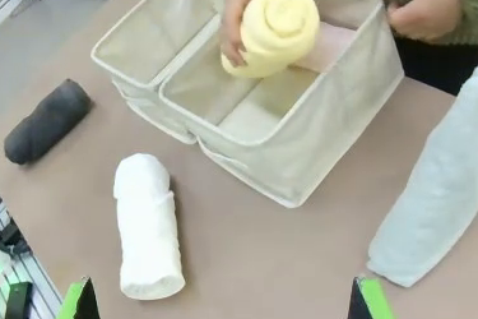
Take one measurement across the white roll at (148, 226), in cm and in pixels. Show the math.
Actual size ≈ 8.0 cm
Opposite edges: (119, 228), (176, 225)
Size in pixels = sqrt((176 - 119)^2 + (228 - 225)^2) = 57 px
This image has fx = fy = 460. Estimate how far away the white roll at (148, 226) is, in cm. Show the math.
Depth = focal length * actual size / size in pixels = 460 * 8.0 / 57 = 64.6 cm
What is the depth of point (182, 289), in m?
0.622
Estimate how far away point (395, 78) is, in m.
0.630
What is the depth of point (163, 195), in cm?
65.6
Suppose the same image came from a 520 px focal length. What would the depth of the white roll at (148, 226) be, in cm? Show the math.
Depth = focal length * actual size / size in pixels = 520 * 8.0 / 57 = 73.0 cm
